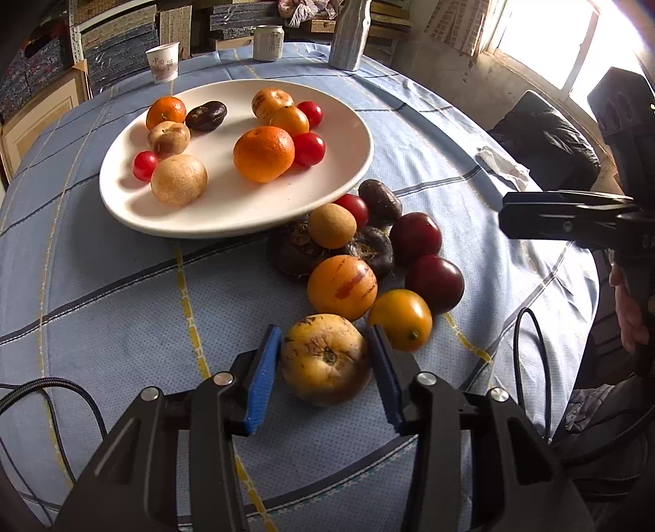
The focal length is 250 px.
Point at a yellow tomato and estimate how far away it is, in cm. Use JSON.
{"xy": [400, 320], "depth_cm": 12.3}
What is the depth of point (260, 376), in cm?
8.3
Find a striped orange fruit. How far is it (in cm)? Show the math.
Pixel: (342, 287)
Edges: (309, 277), (376, 295)
Apparent span = √((376 − 309)² + (295 − 277)²) = 69 px
True span ≈ 3.8 cm
Distance from the camera = focal length × true span / apparent span = 250 × 3.8 / 69 = 13.8 cm
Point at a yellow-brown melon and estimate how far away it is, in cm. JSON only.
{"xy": [326, 359], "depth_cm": 10.6}
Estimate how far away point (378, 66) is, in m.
0.455
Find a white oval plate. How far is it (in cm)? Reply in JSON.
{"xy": [229, 213], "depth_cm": 17.2}
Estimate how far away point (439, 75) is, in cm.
113.4
